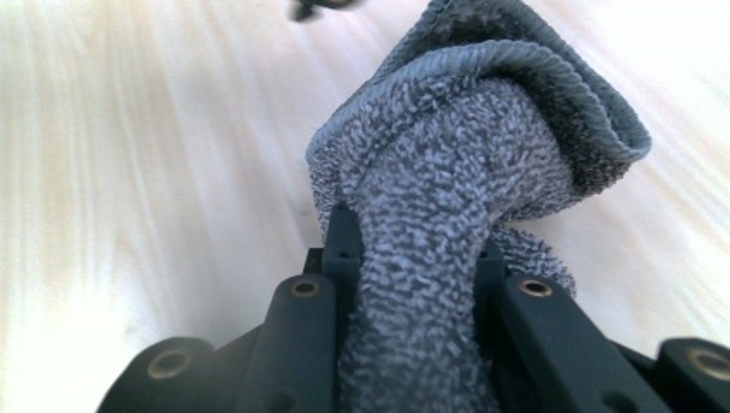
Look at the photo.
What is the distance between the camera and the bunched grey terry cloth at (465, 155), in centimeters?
7.4 cm
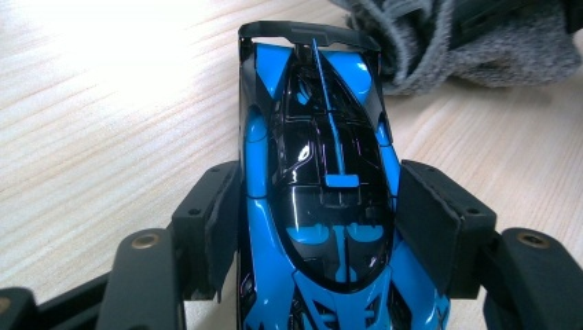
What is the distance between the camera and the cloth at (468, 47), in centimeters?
15.4 cm
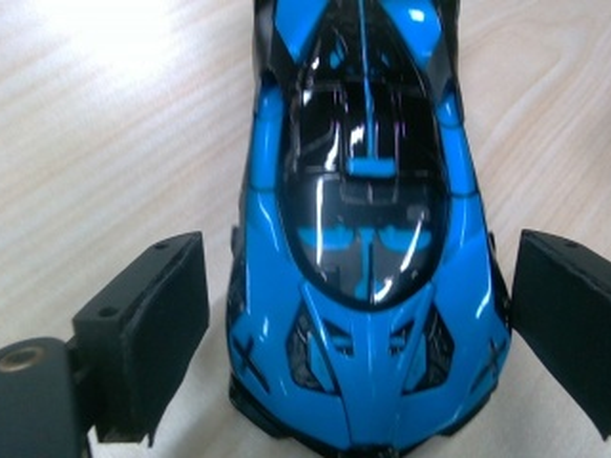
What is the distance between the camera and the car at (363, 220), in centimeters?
10.2 cm
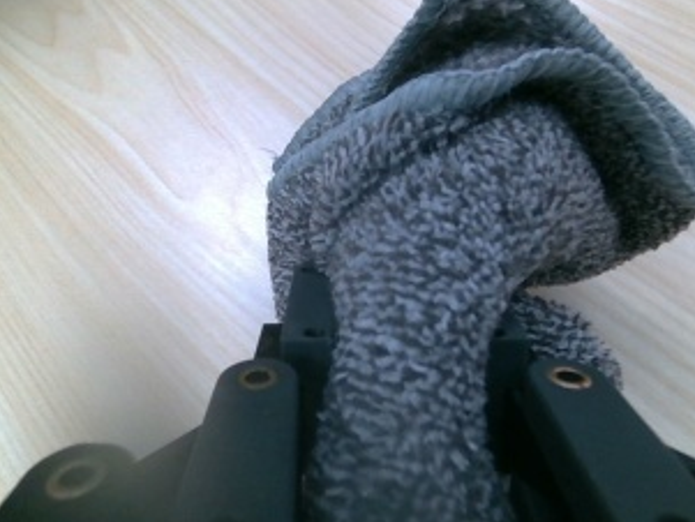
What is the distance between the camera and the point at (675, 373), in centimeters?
15.0 cm
